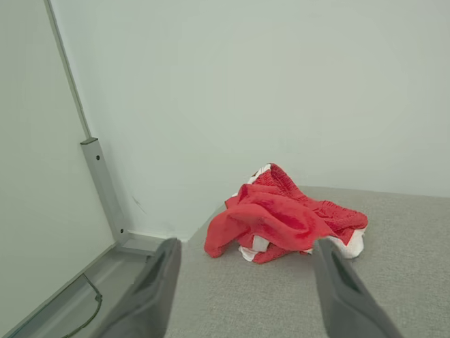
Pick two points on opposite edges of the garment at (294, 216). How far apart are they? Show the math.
True size: about 16.4 cm
Endpoints: (224, 208), (367, 226)
Apparent size = sqrt((367 - 224)^2 + (226 - 208)^2) = 144 px
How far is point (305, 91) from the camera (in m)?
0.626
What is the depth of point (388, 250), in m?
0.361
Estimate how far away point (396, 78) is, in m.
0.562
